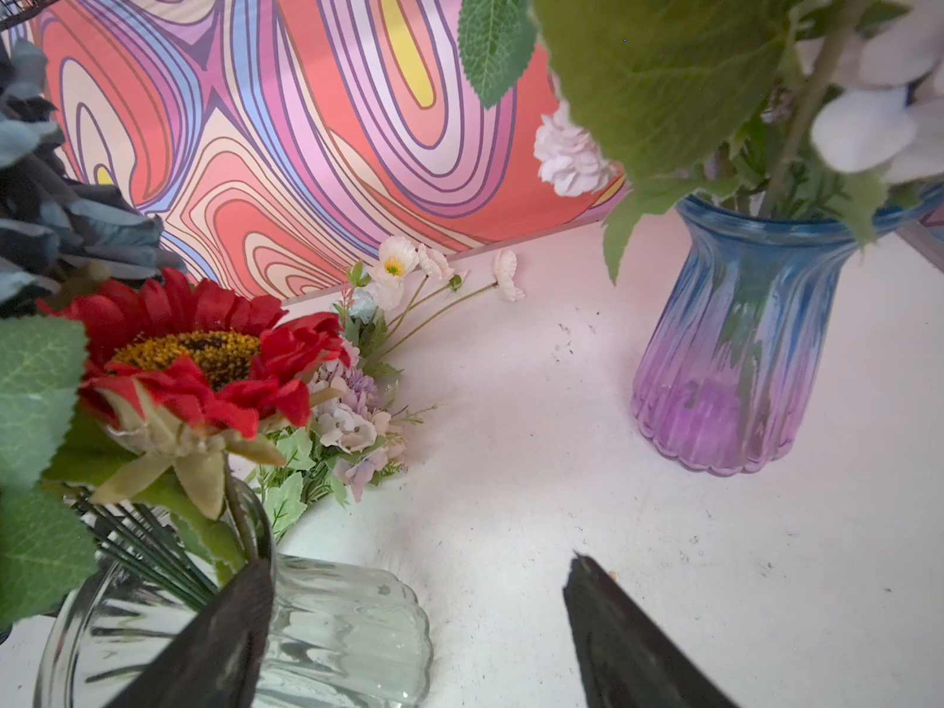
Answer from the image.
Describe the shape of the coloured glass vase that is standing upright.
Flared rim, narrow neck, wider ribbed base
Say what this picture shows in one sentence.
A gripper reaches over a white surface with a clear glass vase lying on its side holding a red flower, a blue and purple vase of flowers standing upright, and loose pale flowers in front of a colourful swirled backdrop.
Distance from the end of the fingers to the blue-to-purple vase at x=726, y=343, please. Measure in cm.
Estimated at 22.8 centimetres.
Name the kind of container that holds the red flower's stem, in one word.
Vase
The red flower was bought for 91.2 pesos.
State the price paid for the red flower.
91.2 pesos
